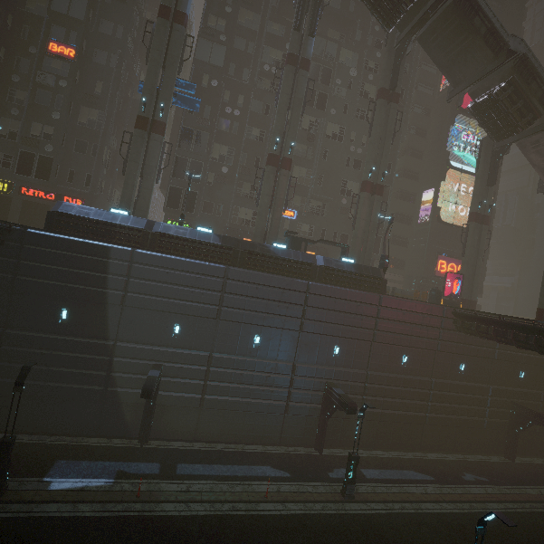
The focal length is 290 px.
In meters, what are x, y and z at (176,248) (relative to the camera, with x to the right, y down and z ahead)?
(-6.38, -1.60, 19.44)

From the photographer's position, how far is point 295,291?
2093 cm

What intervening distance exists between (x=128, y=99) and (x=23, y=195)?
1449cm

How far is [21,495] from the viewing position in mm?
13280

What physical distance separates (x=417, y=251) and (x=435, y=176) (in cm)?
963

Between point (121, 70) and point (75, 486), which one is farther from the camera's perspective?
point (121, 70)

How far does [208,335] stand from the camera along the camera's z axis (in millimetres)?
19728

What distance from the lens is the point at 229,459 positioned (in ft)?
60.6

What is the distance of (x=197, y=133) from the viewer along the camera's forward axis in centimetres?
2849

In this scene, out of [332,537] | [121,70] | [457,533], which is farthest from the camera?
[121,70]

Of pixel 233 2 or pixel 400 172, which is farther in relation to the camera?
pixel 400 172

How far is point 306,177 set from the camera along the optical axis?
3271 centimetres

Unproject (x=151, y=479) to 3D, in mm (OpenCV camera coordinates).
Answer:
(-6427, 11056, 15681)

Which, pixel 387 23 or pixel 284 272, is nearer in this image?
pixel 284 272

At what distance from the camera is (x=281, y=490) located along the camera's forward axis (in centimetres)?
1669

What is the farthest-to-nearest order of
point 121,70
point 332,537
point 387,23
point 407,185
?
point 407,185 > point 121,70 > point 387,23 > point 332,537

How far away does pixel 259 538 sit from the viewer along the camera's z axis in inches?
527

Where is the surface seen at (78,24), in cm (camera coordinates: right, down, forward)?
(-1754, -2240, 2587)

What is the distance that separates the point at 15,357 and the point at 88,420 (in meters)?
5.65

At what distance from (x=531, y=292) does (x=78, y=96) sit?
239 feet

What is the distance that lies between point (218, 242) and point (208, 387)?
9.90m

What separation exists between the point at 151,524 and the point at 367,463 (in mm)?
14519

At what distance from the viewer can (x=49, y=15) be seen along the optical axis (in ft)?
83.2
